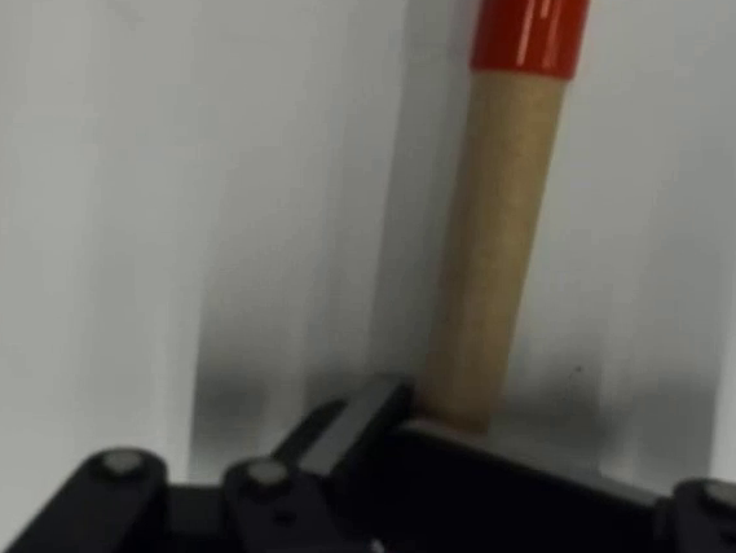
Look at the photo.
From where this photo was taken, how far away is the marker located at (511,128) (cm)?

14.9cm.

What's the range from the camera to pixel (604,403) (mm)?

169mm.

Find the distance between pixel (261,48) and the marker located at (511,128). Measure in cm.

4.3cm.

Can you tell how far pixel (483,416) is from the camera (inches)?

6.2in.

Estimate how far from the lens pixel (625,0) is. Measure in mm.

161mm.

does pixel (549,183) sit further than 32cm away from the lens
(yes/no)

No.

